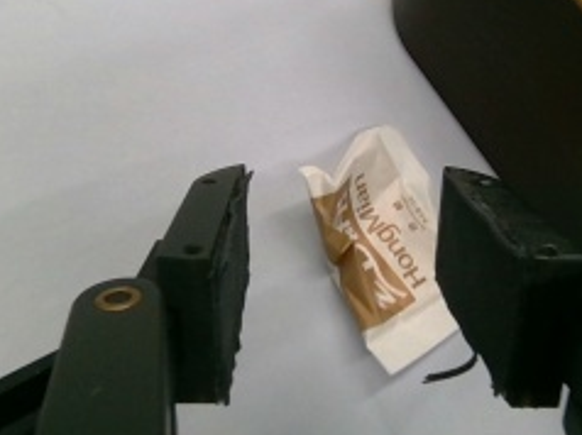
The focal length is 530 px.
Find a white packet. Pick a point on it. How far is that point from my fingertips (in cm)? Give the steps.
Where the fingertips would meet: at (346, 211), depth ~ 11.2 cm
White packet: at (372, 199), depth ~ 16.0 cm
Ahead = object depth - fingertip depth = 16.0 - 11.2 = 4.8 cm
Right of the fingertips ~ 1.3 cm
Down from the fingertips ~ -0.1 cm
Distance = sqrt(ahead**2 + right**2 + down**2) = sqrt(4.8**2 + 1.3**2 + (-0.1)**2) = 5.0 cm
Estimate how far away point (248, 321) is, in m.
0.143
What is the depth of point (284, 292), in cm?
14.8
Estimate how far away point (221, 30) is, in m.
0.182
